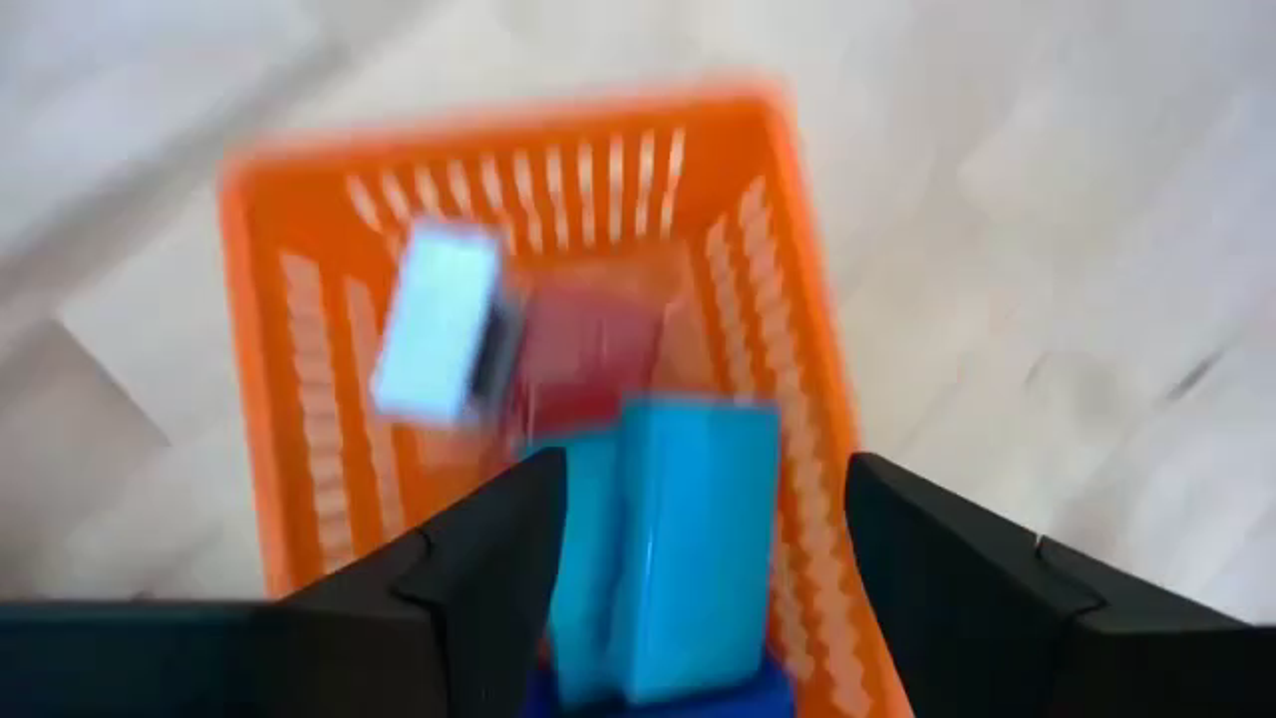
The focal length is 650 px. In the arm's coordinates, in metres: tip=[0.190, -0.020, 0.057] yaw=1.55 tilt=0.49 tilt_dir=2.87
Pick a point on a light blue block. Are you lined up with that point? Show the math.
Light blue block: pixel (698, 469)
Where the gripper would land: (677, 472)
Offset right in the image ~ 0.005 m
Offset up in the image ~ 0.000 m
Image right, in the arm's axes = (cos(yaw), sin(yaw)) = (cos(1.55), sin(1.55)) = (0.021, 1.000)
Image up, in the arm's axes = (-sin(yaw), cos(yaw)) = (-1.000, 0.021)
Move = offset right * image right + offset up * image up = 0.005 * (0.021, 1.000) + 0.000 * (-1.000, 0.021) = (0.000, 0.005) m
Goal = tip + move = (0.190, -0.020) + (0.000, 0.005) = (0.190, -0.015) m
Length of the move = sqrt(0.000**2 + 0.005**2) = 0.005 m
Lined up (within 0.02 m)? 0.005 < 0.02, so yes
